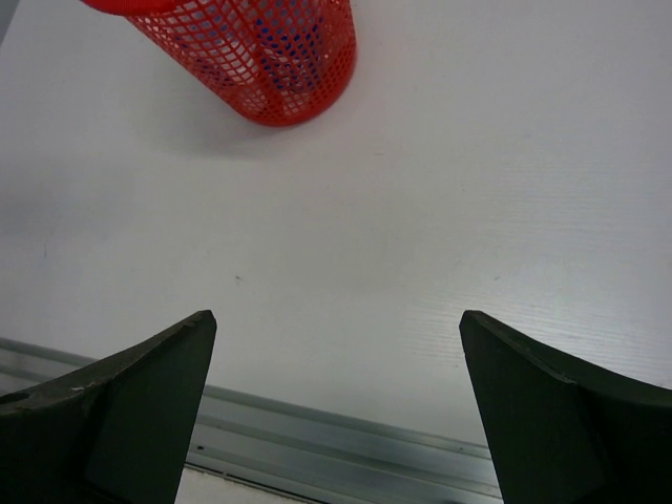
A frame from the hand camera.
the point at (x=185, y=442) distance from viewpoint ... 12.3 centimetres
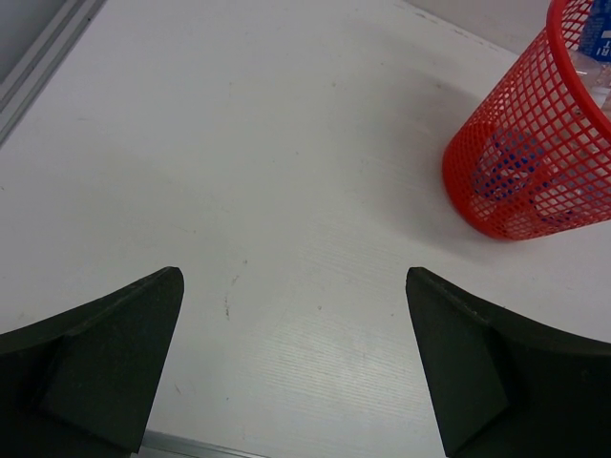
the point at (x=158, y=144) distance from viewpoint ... 40.3 centimetres
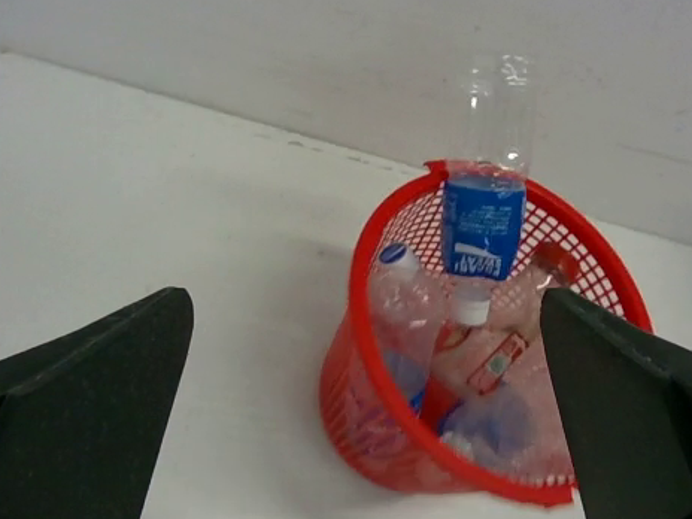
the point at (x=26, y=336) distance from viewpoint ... 51.0 centimetres
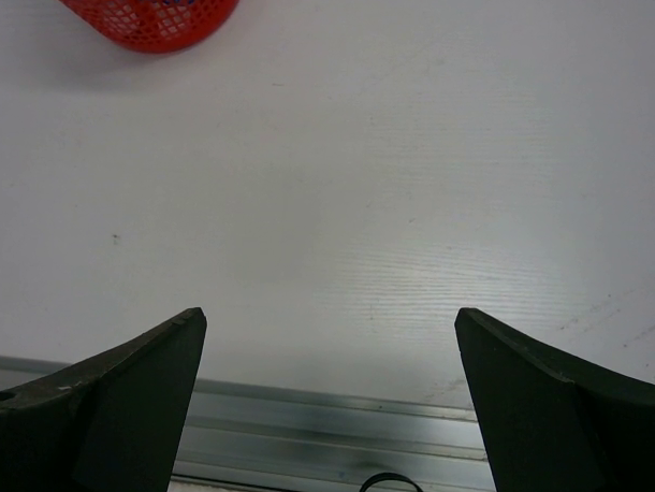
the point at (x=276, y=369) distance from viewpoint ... 34.6 centimetres
